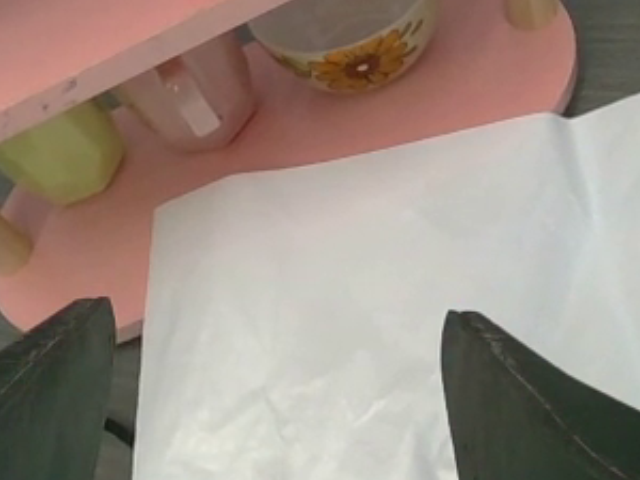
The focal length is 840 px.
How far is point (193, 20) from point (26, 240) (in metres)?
0.25

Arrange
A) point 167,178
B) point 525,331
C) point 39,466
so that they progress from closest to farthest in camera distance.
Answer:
point 39,466, point 525,331, point 167,178

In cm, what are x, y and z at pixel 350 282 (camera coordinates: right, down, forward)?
(1.6, 2.2, 44.7)

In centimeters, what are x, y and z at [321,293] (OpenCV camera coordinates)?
(0.0, 2.8, 44.8)

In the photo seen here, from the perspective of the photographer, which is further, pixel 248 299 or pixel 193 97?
pixel 248 299

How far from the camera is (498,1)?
51.4 cm

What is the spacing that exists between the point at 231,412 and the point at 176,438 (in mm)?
31

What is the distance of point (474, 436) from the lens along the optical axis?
0.12 metres

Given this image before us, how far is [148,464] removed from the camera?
0.42m

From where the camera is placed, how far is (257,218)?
478 millimetres

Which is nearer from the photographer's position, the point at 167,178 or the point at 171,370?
the point at 171,370

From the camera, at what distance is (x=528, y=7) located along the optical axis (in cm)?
47.7

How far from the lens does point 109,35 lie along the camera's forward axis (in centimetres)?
34.5

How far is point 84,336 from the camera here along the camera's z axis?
132mm

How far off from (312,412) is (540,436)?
33.6 cm

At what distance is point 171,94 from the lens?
0.43 m

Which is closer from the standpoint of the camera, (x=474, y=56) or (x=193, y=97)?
(x=193, y=97)

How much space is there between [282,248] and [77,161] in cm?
14.1

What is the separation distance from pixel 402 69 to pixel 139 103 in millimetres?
149

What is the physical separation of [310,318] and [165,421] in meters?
0.09

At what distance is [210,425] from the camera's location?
0.43 m

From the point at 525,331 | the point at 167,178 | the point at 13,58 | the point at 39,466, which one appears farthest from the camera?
the point at 167,178

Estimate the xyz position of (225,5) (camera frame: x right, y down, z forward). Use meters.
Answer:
(-0.039, -0.095, 0.335)
